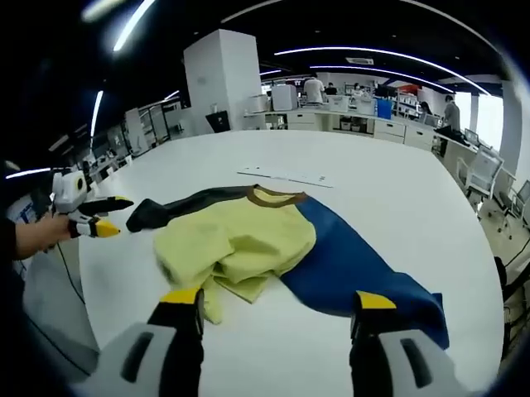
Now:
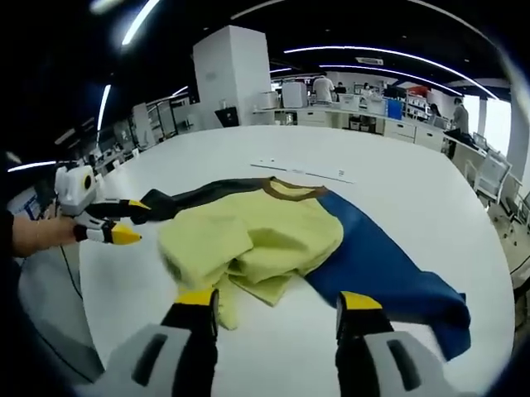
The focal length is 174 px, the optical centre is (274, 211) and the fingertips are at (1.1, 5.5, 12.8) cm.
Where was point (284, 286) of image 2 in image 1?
[261, 285]
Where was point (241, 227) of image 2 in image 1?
[223, 234]
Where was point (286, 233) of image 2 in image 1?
[262, 239]
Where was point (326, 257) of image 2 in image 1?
[299, 260]
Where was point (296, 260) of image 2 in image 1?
[271, 263]
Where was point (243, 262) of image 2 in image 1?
[225, 265]
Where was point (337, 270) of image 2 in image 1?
[311, 271]
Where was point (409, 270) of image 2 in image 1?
[382, 271]
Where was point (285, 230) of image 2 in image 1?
[262, 236]
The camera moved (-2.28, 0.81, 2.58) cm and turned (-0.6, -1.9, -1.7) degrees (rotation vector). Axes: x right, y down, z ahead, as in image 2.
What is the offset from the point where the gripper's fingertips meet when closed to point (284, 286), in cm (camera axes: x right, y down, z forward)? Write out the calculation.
Same point in image 1: (261, 285)
Lens distortion: too large to triangulate
Depth by eye ≈ 18.5 cm
Right of the camera ≈ 1.2 cm
Down from the camera ≈ 8.5 cm
Offset = (right, down, depth) − fingertips = (1.2, 8.5, 18.5) − (1.1, 5.5, 12.8) = (0.1, 3.0, 5.7) cm
Would the fingertips close on that exact spot? no
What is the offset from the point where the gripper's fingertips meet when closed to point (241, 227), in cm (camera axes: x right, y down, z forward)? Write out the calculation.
Same point in image 1: (223, 234)
Lens distortion: too large to triangulate
Depth by eye ≈ 19.9 cm
Right of the camera = (x − centre x) × depth / focal length = (241 − 274) × 19.9 / 174 = -3.8 cm
Down from the camera = (y − centre y) × depth / focal length = (227 − 211) × 19.9 / 174 = 1.8 cm
Offset = (right, down, depth) − fingertips = (-3.8, 1.8, 19.9) − (1.1, 5.5, 12.8) = (-4.9, -3.7, 7.1) cm
Would the fingertips close on that exact spot? no
